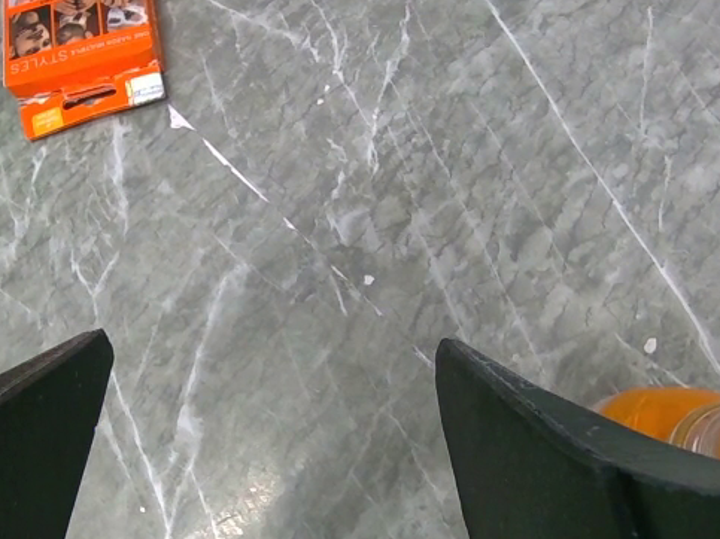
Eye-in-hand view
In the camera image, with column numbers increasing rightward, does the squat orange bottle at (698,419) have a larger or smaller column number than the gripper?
larger

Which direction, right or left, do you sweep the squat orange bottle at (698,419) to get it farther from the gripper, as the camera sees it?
right

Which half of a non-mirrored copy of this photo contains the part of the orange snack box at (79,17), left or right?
left

